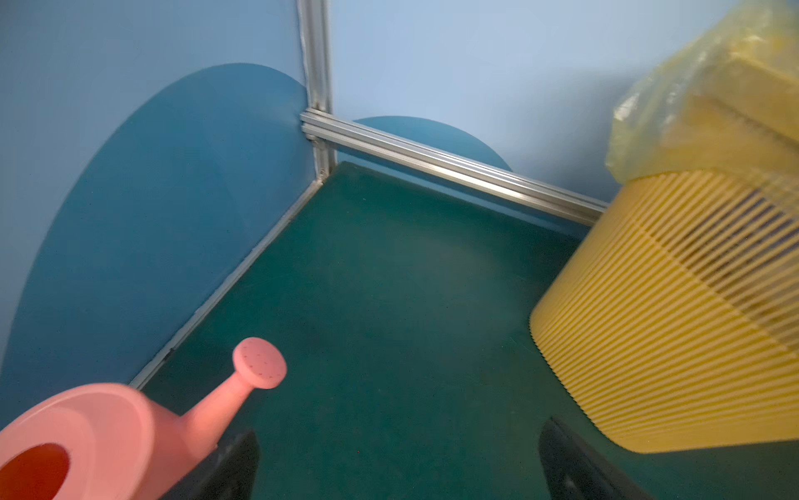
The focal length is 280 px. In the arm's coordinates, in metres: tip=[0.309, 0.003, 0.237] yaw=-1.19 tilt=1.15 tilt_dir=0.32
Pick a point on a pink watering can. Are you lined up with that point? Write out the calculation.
Pink watering can: at (108, 432)
Spot straight below the gripper: (358, 491)
Offset right in the image ~ -0.169 m
Offset up in the image ~ 0.024 m
Image right, in the arm's axes = (cos(yaw), sin(yaw)) = (cos(-1.19), sin(-1.19)) = (0.372, -0.928)
Image up, in the arm's axes = (-sin(yaw), cos(yaw)) = (0.928, 0.372)
Move = offset right * image right + offset up * image up = -0.169 * (0.372, -0.928) + 0.024 * (0.928, 0.372) = (-0.041, 0.166) m
Goal = tip + move = (0.309, 0.003) + (-0.041, 0.166) = (0.268, 0.169) m
Length of the move = sqrt((-0.041)**2 + 0.166**2) = 0.171 m
Lined up (within 0.02 m)? 0.171 >= 0.02, so no
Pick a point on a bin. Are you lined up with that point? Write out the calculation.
Bin: at (670, 324)
Spot straight below the gripper: (358, 491)
Offset right in the image ~ 0.230 m
Offset up in the image ~ 0.090 m
Image right, in the arm's axes = (cos(yaw), sin(yaw)) = (cos(-1.19), sin(-1.19)) = (0.372, -0.928)
Image up, in the arm's axes = (-sin(yaw), cos(yaw)) = (0.928, 0.372)
Move = offset right * image right + offset up * image up = 0.230 * (0.372, -0.928) + 0.090 * (0.928, 0.372) = (0.169, -0.180) m
Goal = tip + move = (0.309, 0.003) + (0.169, -0.180) = (0.478, -0.177) m
Length of the move = sqrt(0.169**2 + (-0.180)**2) = 0.247 m
Lined up (within 0.02 m)? 0.247 >= 0.02, so no
